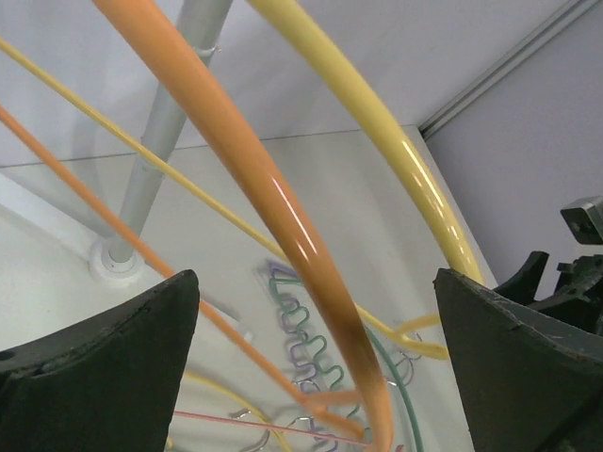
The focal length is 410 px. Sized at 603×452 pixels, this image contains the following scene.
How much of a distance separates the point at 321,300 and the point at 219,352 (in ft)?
1.436

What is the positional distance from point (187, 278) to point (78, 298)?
403 millimetres

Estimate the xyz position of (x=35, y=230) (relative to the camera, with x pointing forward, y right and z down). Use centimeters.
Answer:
(47.9, -30.6, 0.5)

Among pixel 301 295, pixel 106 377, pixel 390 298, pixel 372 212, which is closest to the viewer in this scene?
pixel 106 377

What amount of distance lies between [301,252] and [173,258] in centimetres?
46.2

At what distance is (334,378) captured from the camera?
0.574m

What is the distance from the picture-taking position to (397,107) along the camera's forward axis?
786mm

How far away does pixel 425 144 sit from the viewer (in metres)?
0.964

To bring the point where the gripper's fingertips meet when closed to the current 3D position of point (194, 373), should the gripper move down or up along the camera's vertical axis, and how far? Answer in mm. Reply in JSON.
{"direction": "down", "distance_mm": 161}

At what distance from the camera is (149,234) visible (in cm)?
53.7

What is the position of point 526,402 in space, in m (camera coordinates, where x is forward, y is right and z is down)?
(0.082, 0.047, 0.037)

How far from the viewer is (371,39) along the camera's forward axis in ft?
1.760

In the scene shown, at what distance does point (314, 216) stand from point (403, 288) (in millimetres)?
204

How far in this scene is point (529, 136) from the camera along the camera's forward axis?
0.770 m

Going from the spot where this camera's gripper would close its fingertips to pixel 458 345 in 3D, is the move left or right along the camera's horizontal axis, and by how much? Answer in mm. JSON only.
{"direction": "right", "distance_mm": 42}

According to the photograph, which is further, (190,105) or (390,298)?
(390,298)

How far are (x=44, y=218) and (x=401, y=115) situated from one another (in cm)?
65.9

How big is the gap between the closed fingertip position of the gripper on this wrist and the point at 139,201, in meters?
0.249

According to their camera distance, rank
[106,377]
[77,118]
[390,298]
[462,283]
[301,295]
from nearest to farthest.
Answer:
[106,377], [462,283], [77,118], [301,295], [390,298]

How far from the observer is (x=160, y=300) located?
0.380 ft

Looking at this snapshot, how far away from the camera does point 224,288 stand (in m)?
0.555

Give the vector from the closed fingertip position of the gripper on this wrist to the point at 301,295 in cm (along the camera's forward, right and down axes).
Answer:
(45.3, -0.6, 8.5)

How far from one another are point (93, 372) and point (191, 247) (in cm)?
48.8

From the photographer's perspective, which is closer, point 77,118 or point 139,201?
point 139,201

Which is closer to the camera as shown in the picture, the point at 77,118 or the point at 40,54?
the point at 40,54

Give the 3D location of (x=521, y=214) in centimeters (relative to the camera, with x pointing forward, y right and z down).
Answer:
(81.4, 45.6, -2.4)

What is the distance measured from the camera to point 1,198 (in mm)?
460
